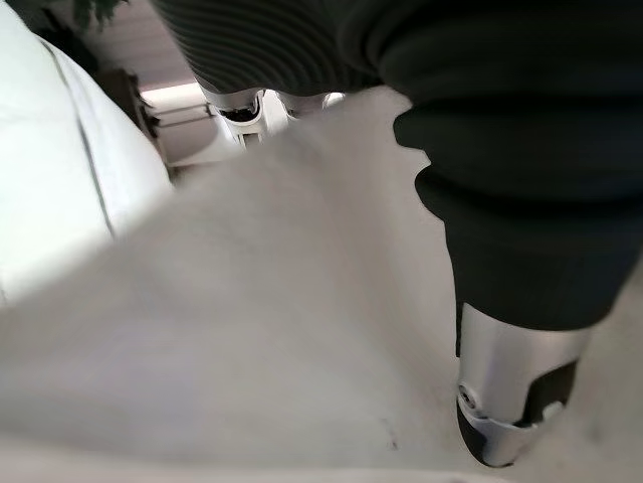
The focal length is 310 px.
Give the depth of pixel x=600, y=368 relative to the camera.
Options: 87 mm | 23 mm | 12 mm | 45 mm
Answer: 87 mm
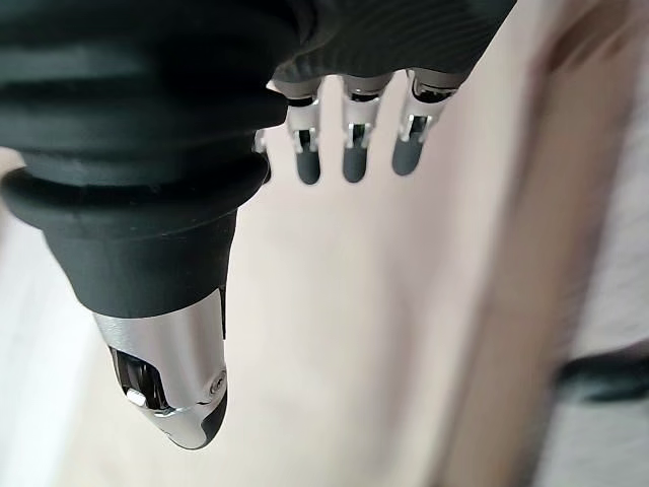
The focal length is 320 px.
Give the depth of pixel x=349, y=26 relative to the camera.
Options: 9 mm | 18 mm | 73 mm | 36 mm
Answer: 73 mm
